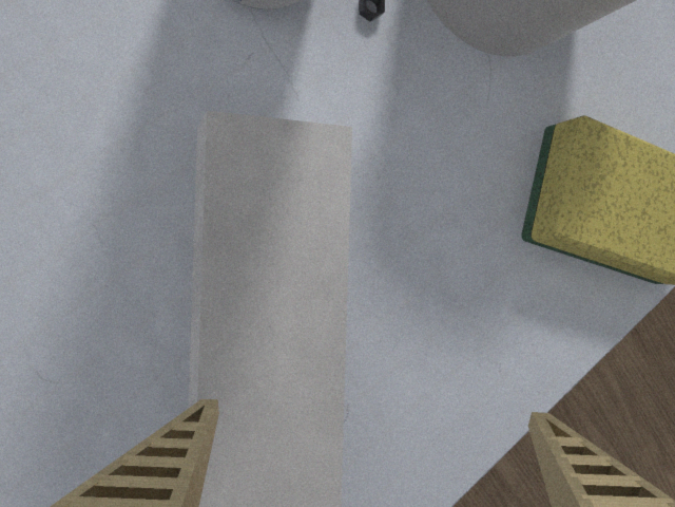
Prompt: Judge whether the nut near (368,13) lies more than 21 in away from the camera. True or false?
Response: False.

Prompt: Can you tell how far the sponge near (621,203) is from the camera? Use a full sentence.
Response: The estimated depth of the sponge near (621,203) from the camera is 10.0 in.

Prompt: Next, the distance between the sponge near (621,203) and the nut near (368,13). Use a full sentence.
Response: As the crow flies, the sponge near (621,203) to the nut near (368,13) is 5.3 in.

Prompt: Report the point-to-point distance between the surface at (39,318) and the surface at (417,211). Use a full sentence.
Response: The segment joining the surface at (39,318) and the surface at (417,211) has a length of 6.0 in.

